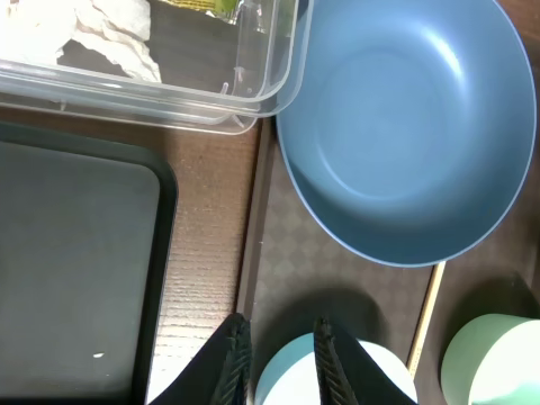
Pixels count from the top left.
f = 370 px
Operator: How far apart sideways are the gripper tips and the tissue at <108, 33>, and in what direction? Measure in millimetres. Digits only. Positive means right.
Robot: -98
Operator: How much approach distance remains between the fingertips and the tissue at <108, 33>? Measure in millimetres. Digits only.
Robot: 161
